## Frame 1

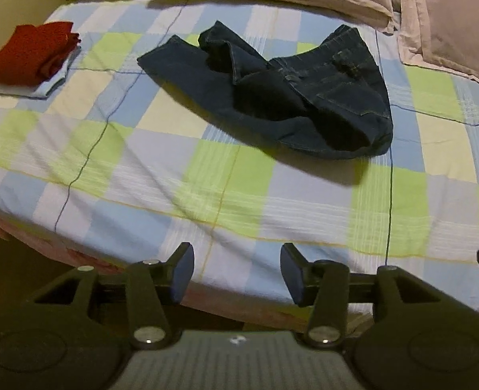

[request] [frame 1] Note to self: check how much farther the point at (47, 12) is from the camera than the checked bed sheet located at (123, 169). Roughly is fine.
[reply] around 102cm
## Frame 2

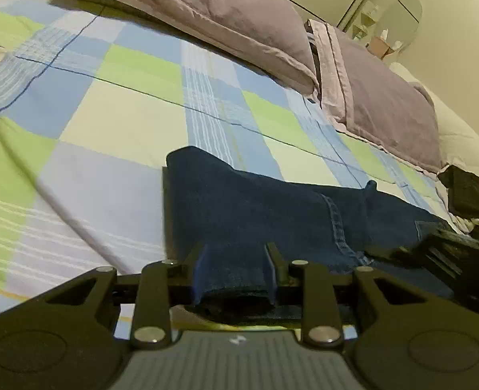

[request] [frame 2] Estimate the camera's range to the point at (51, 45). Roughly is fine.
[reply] around 36cm
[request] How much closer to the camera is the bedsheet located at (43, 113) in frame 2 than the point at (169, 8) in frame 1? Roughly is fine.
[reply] 50cm
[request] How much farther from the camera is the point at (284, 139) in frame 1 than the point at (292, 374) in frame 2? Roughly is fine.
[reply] 46cm
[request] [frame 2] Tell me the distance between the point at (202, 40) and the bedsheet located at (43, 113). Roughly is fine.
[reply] around 52cm
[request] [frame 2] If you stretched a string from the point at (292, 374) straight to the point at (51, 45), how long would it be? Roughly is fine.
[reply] around 52cm
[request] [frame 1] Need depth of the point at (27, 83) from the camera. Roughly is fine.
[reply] around 60cm
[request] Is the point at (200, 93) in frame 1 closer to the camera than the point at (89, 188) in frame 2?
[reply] nope
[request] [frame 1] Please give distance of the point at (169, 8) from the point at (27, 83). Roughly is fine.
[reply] around 47cm
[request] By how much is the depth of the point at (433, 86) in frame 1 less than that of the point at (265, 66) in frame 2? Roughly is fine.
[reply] 15cm
